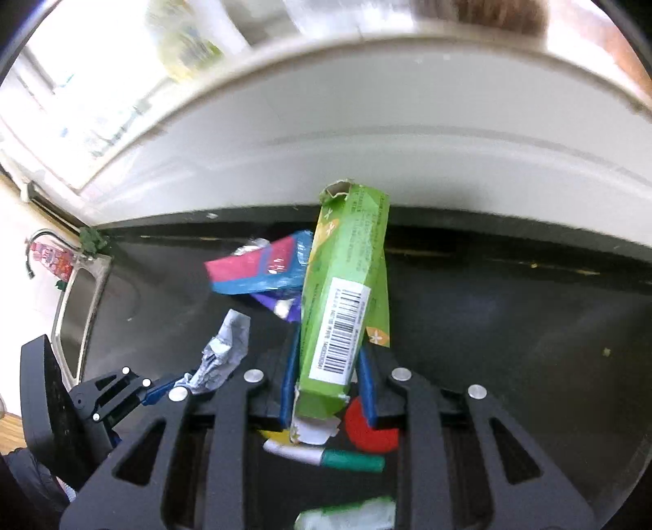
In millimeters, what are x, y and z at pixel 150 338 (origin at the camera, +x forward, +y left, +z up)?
(272, 244, -97)

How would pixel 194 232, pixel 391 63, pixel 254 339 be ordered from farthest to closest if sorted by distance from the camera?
pixel 194 232
pixel 254 339
pixel 391 63

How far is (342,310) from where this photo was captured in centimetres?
9.2

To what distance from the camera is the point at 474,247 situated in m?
0.180

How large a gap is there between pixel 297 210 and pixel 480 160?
0.157 m

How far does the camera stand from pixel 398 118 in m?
0.117

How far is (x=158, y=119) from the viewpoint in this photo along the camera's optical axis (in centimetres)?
14.3

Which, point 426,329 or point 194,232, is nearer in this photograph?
point 426,329

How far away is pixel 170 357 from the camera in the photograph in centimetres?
24.6

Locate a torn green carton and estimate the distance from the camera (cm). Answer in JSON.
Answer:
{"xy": [346, 294], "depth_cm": 9.4}

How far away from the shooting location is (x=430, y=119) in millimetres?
111

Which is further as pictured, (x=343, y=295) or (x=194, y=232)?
(x=194, y=232)

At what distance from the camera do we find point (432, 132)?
0.118 m

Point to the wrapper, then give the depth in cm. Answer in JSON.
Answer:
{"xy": [222, 354], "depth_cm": 14.1}

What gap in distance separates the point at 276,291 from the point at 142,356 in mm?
250

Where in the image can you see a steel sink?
(80,309)

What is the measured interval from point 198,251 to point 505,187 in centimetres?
34.1

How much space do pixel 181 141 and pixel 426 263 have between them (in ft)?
0.769

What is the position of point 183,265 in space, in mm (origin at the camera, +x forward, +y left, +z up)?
(303, 197, 3)

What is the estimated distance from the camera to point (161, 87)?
0.605ft

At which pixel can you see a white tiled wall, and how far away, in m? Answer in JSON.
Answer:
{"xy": [366, 135], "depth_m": 0.135}
